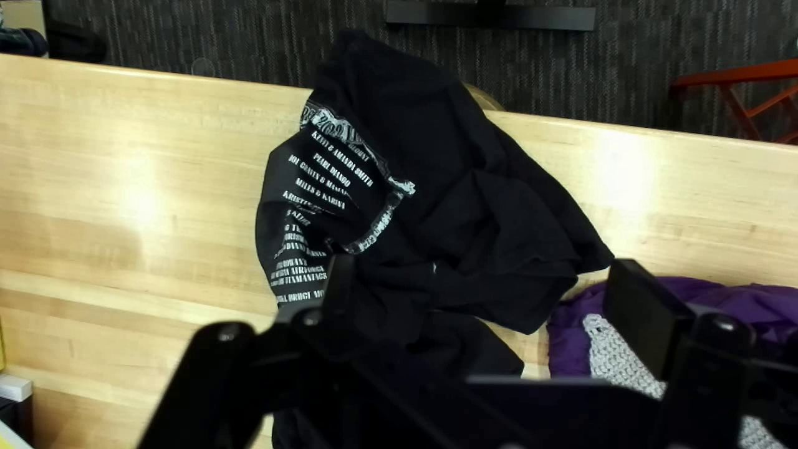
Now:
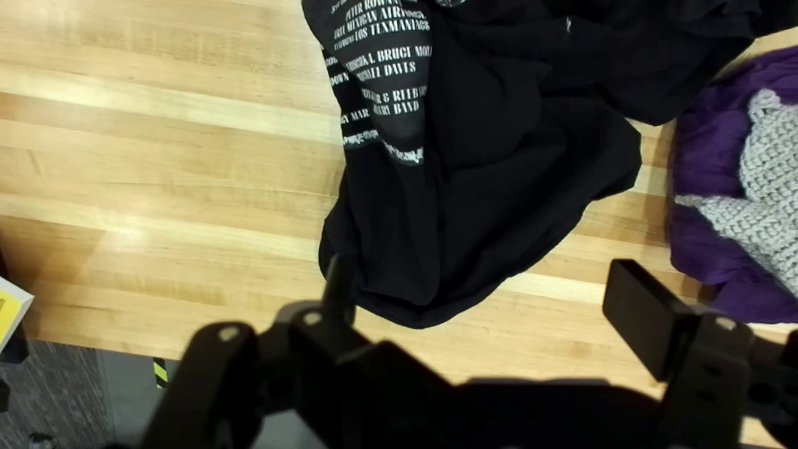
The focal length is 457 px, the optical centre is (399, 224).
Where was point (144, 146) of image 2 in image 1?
[149, 339]
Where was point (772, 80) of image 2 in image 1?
[601, 305]
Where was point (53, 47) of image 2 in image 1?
[99, 270]
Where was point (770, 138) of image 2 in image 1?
[607, 350]
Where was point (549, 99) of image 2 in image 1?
[439, 313]
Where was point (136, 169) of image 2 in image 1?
[142, 355]
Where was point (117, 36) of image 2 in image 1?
[141, 263]
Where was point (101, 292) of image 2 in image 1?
out of view
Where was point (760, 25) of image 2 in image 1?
[582, 266]
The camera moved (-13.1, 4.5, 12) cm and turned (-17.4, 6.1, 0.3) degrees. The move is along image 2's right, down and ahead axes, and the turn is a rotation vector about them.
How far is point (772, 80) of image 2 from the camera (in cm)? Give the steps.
Same point in image 1: (601, 305)
Lens distortion: small
With the camera's turn undone = (601, 305) rotated by (17.4, -6.1, -0.3) degrees = (544, 164)
Parallax in x = 544 − 772 = -228 px
Pixels from centre = 544 − 399 = 145 px
Depth = (focal length × move right − pixels from centre × move ahead) / parallax = (457 × (-13.1) − 145 × 12) / (-228) = (-5986.7 − 1740) / (-228) = -7726.7 / (-228) = 33.9 cm
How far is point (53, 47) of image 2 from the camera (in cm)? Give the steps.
Same point in image 1: (99, 270)
Lens distortion: small
With the camera's turn undone = (99, 270) rotated by (17.4, -6.1, -0.3) degrees = (18, 130)
Parallax in y = 130 − 47 = 83 px
Pixels from centre = 130 − 224 = -94 px
Depth = (focal length × move down − pixels from centre × move ahead) / parallax = (457 × 4.5 − (-94) × 12) / 83 = (2056.5 − (-1128)) / 83 = 3184.5 / 83 = 38.4 cm
